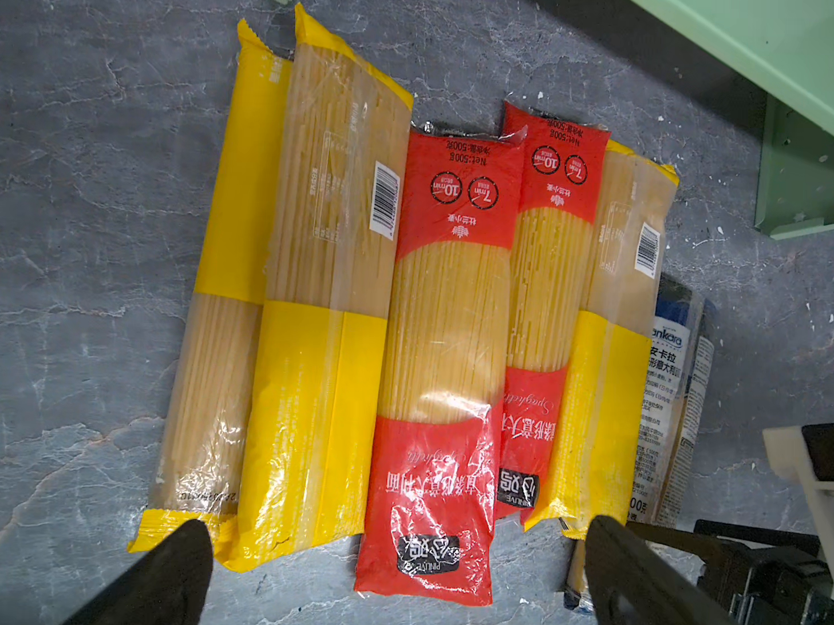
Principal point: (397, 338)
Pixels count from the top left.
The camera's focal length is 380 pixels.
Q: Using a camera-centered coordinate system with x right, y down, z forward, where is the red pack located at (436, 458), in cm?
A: (2.3, 7.4, 23.5)
